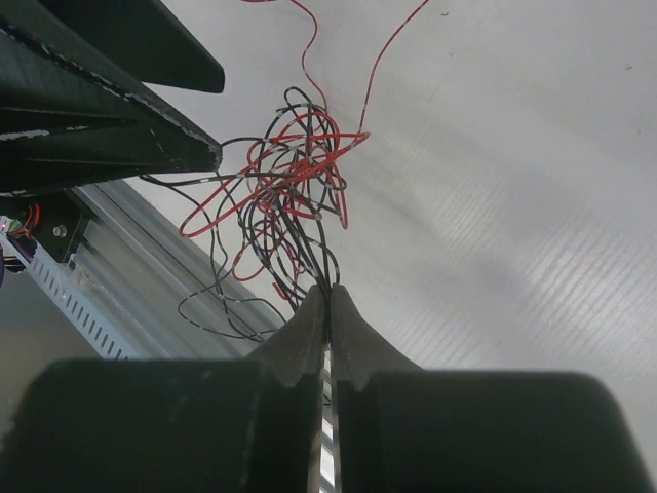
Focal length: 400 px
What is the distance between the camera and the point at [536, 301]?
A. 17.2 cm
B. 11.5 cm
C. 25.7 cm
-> C. 25.7 cm
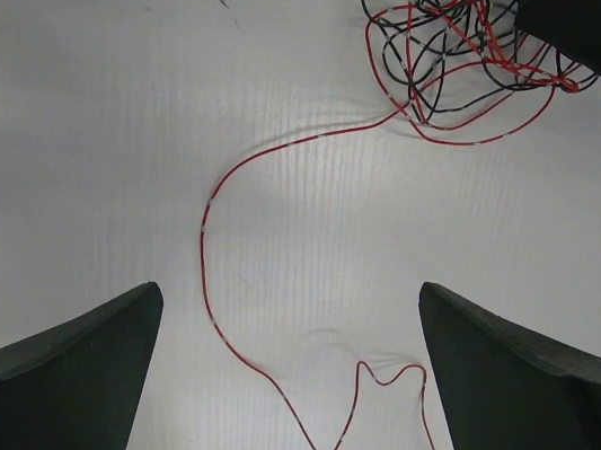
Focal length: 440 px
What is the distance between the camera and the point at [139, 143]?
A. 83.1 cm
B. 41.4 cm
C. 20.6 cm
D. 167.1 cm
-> C. 20.6 cm
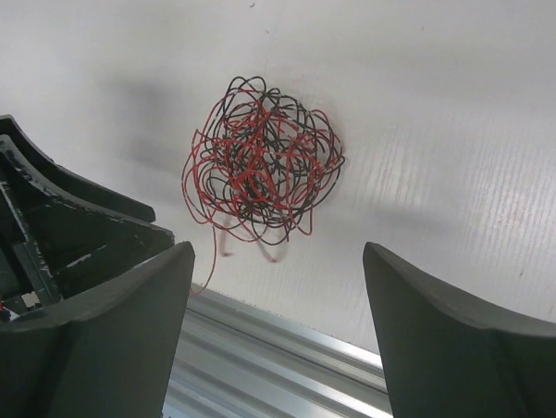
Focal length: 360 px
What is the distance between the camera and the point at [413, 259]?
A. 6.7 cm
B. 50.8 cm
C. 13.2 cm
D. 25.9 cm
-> D. 25.9 cm
